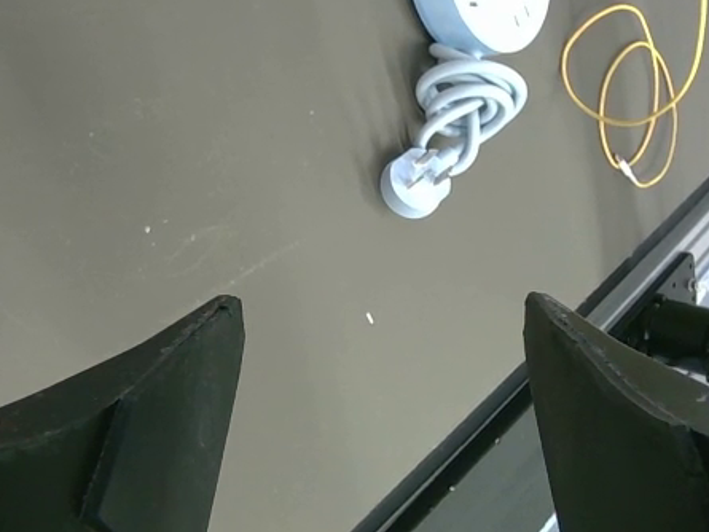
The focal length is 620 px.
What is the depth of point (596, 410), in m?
0.10
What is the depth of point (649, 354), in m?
0.58
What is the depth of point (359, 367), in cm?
36.3
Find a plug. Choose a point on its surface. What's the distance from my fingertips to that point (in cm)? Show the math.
Where the fingertips would meet: at (381, 310), depth ≈ 14.9 cm
Plug: at (418, 177), depth ≈ 34.3 cm
Forward = object depth − fingertip depth = 34.3 − 14.9 = 19.4 cm
Right of the fingertips ≈ 2.1 cm
Down from the fingertips ≈ -4.8 cm
Total distance = √(forward² + right² + down²) = √(19.4² + 2.1² + (-4.8)²) = 20.1 cm
